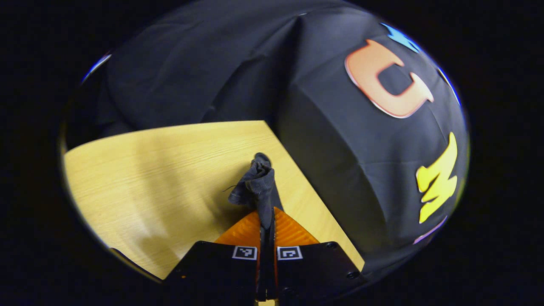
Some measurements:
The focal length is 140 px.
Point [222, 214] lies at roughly 0.20 meters from the camera.
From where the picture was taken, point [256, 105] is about 0.50 meters away.
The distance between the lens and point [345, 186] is 0.38 meters.
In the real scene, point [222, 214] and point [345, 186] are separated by 0.37 meters, point to point.
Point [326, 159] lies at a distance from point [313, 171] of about 0.07 meters.
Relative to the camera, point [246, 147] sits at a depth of 0.35 meters.
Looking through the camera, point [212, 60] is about 0.36 meters away.
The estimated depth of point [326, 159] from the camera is 0.39 meters.
